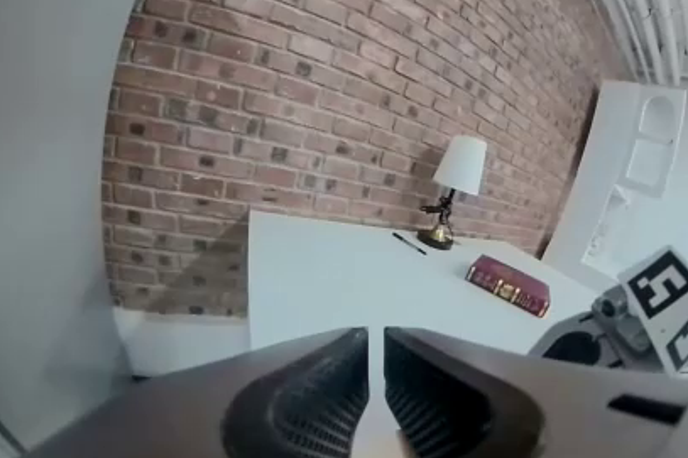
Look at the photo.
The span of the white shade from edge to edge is 0.130 m.
